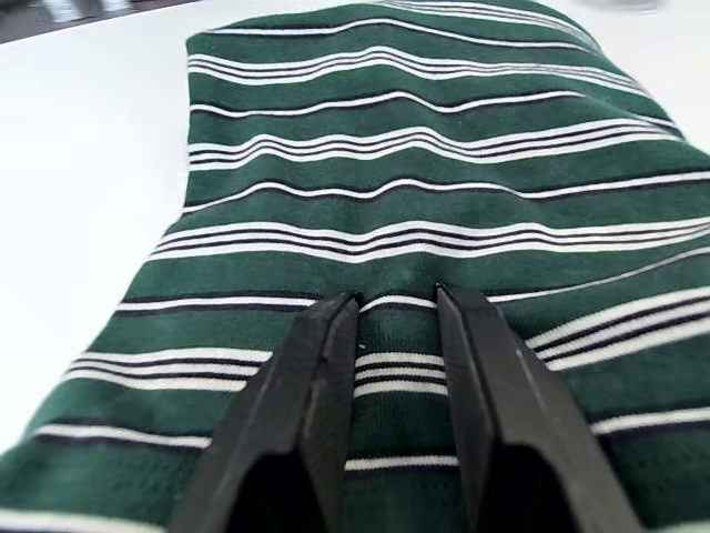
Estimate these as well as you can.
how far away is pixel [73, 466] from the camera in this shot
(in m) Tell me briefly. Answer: The depth is 0.077 metres.
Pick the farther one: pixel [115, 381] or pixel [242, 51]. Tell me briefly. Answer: Pixel [242, 51] is the farther one.
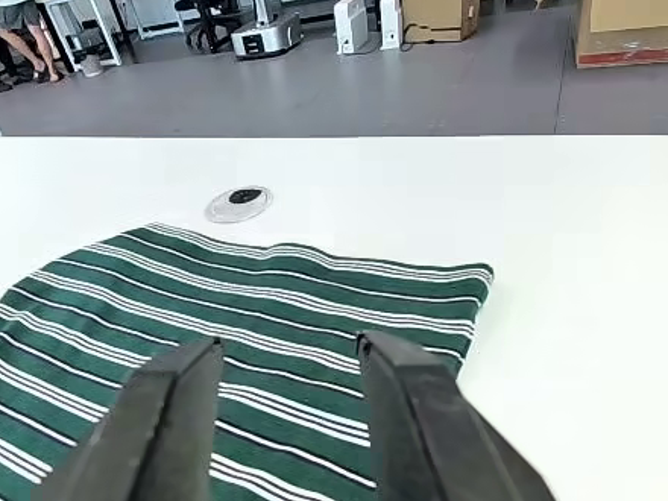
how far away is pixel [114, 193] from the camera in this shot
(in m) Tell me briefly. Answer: The depth is 0.470 metres.
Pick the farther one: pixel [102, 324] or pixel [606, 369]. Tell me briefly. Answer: Pixel [102, 324] is the farther one.
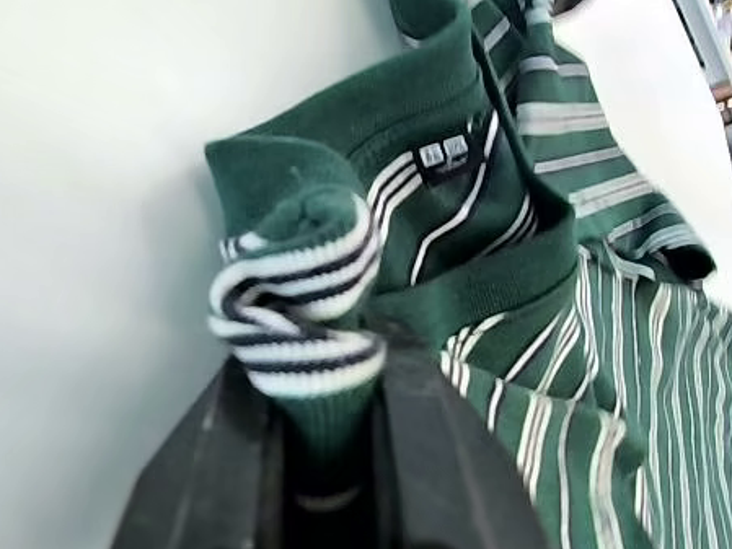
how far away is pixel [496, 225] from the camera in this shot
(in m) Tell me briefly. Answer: The depth is 0.139 metres.
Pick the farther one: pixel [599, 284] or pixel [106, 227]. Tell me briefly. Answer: Pixel [599, 284] is the farther one.
